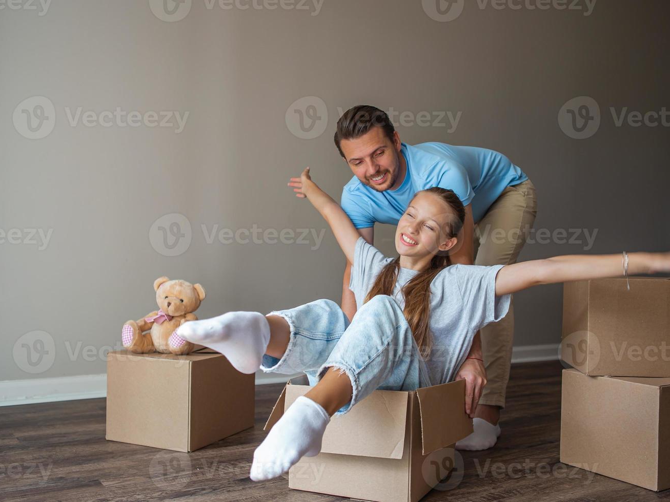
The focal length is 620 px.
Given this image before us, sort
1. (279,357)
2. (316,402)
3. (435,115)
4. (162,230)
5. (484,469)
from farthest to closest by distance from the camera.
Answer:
(435,115) → (162,230) → (484,469) → (279,357) → (316,402)

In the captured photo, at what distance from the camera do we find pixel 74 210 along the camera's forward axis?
7.46ft

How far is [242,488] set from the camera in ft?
4.49

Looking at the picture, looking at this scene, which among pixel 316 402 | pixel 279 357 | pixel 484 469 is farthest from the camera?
pixel 484 469

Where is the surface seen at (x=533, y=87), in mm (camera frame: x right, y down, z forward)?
(1084, -890, 3384)

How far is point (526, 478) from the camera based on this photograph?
146cm

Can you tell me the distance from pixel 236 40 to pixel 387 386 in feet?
5.72

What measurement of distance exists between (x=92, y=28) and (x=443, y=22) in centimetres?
163

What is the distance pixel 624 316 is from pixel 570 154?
230 cm

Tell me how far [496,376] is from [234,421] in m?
0.79

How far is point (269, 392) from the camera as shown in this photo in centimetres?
246

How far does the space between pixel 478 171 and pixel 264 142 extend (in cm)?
100

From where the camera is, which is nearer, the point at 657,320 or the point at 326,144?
the point at 657,320

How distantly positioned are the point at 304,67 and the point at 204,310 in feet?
3.62

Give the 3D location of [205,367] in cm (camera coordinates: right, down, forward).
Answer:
(-35, 31, 168)

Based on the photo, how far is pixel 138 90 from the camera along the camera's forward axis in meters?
2.37

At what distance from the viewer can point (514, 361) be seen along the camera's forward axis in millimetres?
3277

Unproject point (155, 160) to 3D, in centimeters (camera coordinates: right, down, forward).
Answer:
(-69, -35, 240)

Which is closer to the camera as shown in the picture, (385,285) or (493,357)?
(385,285)

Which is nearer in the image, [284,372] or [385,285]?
[284,372]

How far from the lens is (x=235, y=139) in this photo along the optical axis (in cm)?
254

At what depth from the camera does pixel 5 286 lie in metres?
2.19

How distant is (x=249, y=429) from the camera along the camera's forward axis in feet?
6.22
